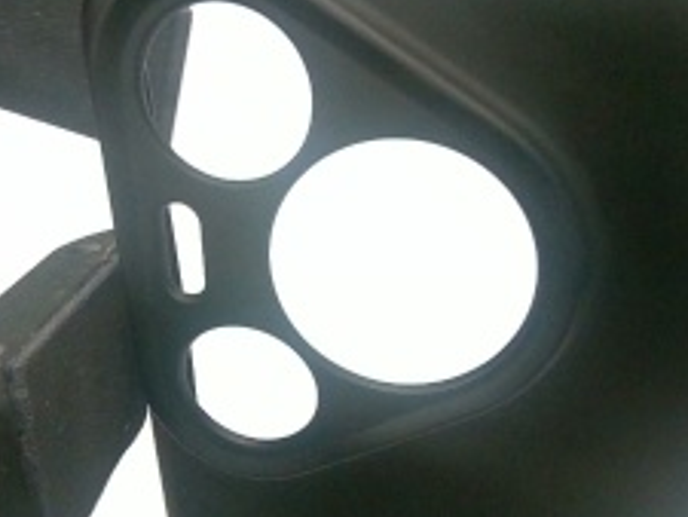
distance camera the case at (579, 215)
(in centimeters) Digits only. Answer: 7.3
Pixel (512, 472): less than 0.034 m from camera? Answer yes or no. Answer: no
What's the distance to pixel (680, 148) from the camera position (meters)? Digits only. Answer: 0.069
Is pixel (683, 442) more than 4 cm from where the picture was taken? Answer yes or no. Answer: yes
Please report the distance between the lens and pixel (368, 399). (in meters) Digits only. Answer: 0.085
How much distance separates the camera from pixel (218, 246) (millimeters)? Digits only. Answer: 82
